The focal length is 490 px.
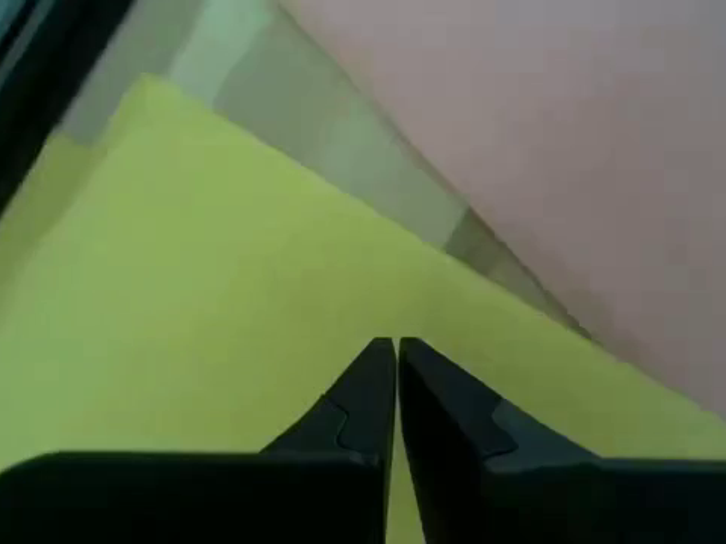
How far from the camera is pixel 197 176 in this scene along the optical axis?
0.516 ft

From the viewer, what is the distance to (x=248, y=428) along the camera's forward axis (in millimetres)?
136

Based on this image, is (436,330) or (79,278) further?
(79,278)

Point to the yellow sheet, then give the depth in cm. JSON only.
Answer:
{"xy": [168, 302], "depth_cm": 15.1}

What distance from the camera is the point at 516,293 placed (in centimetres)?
12.2

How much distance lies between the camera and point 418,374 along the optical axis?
0.278ft

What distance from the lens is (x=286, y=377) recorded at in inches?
5.34

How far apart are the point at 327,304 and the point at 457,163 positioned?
0.171 feet

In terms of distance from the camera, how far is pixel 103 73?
0.591 feet

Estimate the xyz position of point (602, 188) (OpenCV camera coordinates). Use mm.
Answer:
(58, -20, 120)

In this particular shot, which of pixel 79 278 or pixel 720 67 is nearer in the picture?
pixel 720 67

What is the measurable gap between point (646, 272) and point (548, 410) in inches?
1.53

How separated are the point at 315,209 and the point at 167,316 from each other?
5.7cm

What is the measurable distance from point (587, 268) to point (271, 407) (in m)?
0.090

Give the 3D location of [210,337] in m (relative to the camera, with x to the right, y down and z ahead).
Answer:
(-0.045, 0.020, 0.145)

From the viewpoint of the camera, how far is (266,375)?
0.451ft

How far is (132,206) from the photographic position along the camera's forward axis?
162 millimetres
